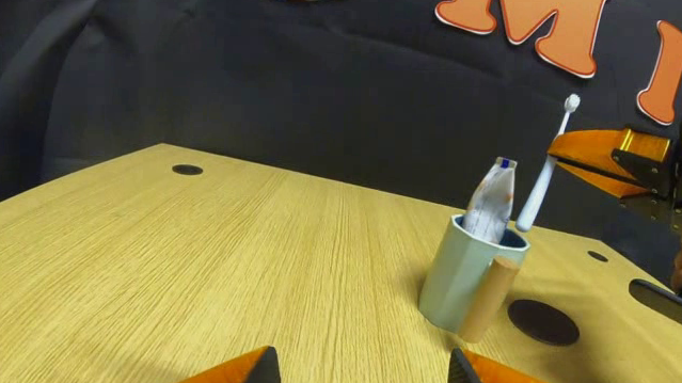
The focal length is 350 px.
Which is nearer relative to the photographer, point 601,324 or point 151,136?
point 601,324

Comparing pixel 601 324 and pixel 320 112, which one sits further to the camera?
pixel 320 112

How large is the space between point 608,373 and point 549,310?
136 mm

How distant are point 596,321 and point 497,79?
21.02 inches

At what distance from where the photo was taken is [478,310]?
247mm

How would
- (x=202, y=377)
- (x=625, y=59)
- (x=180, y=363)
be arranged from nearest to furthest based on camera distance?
(x=202, y=377)
(x=180, y=363)
(x=625, y=59)

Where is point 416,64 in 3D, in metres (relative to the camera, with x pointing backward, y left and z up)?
(-0.616, -0.144, 0.284)

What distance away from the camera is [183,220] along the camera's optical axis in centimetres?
39.0

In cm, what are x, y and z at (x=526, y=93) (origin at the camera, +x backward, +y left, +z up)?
(-60.7, -38.0, 23.6)

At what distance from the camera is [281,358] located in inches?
8.50

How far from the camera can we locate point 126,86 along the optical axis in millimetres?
593

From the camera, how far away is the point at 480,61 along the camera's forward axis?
597 millimetres

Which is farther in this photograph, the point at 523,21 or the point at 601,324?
the point at 523,21

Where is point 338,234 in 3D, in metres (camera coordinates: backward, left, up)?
(-0.463, 0.003, -0.066)

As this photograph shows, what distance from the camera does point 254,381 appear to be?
0.110 meters

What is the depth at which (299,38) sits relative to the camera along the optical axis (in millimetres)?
619

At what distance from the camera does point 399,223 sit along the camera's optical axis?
0.554 metres

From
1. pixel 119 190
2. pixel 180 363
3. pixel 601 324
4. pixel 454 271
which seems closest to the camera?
pixel 180 363

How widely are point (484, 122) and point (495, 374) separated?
628 millimetres

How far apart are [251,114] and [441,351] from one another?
1.997ft

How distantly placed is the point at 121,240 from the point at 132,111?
1.531ft

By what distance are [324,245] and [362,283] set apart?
0.089m

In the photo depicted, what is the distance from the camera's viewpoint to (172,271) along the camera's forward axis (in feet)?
0.933
